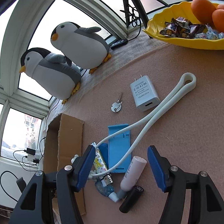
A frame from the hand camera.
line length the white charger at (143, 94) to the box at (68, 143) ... 185mm.
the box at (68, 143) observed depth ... 218mm.
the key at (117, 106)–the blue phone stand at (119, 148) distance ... 82mm.
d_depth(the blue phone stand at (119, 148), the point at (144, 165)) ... 38mm.
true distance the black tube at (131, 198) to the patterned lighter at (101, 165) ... 72mm.
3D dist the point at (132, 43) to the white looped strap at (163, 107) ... 238mm.
